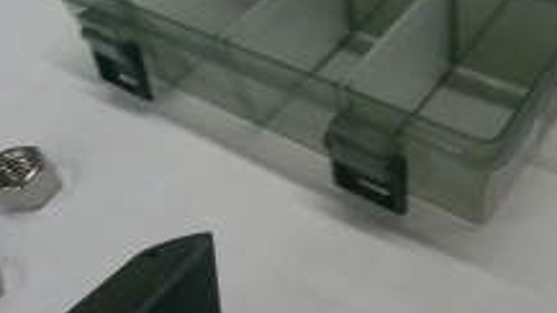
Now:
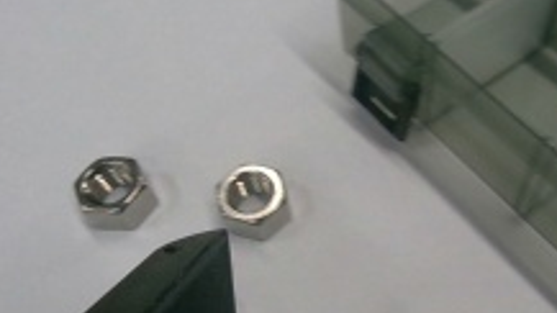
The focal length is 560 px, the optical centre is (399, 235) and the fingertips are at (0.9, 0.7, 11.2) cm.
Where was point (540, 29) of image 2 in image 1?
out of view
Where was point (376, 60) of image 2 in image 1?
[96, 35]
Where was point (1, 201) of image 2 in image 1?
out of view
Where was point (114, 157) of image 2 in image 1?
out of view
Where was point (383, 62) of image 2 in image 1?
[101, 34]
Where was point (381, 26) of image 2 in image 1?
[91, 7]
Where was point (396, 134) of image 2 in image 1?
[145, 97]
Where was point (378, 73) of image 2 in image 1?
[102, 45]
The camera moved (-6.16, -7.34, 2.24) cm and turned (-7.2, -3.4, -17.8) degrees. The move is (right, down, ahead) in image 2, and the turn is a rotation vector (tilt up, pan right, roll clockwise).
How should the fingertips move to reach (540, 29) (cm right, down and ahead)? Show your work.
In image 1: out of view, so can't triangulate
Estimated depth: about 20.5 cm
Right of the camera = (x - centre x) * depth / focal length = (540 - 399) * 20.5 / 560 = 5.2 cm
Down from the camera = (y - centre y) * depth / focal length = (29 - 235) * 20.5 / 560 = -7.5 cm
Offset = (right, down, depth) - fingertips = (5.2, -7.5, 20.5) - (0.9, 0.7, 11.2) = (4.3, -8.2, 9.3) cm
Between the fingers? no
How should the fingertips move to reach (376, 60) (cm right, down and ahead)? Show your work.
In image 1: (96, 35)
Lens distortion: small
With the camera's turn undone = (96, 35) rotated by (7.2, 3.4, 17.8) degrees = (208, -124)
Disparity in y = -124 - 60 = -184 px
Pixels from centre = -124 - 235 = -359 px
Depth = (focal length * move down - pixels from centre * move ahead) / disparity = (560 * (-7.34) - (-359) * 2.24) / (-184) = (-4110.4 - (-804.16)) / (-184) = -3306.24 / (-184) = 18.0 cm
Right of the camera = (x - centre x) * depth / focal length = (376 - 399) * 18.0 / 560 = -0.7 cm
Down from the camera = (y - centre y) * depth / focal length = (60 - 235) * 18.0 / 560 = -5.6 cm
Offset = (right, down, depth) - fingertips = (-0.7, -5.6, 18.0) - (0.9, 0.7, 11.2) = (-1.6, -6.3, 6.8) cm
Between the fingers? no
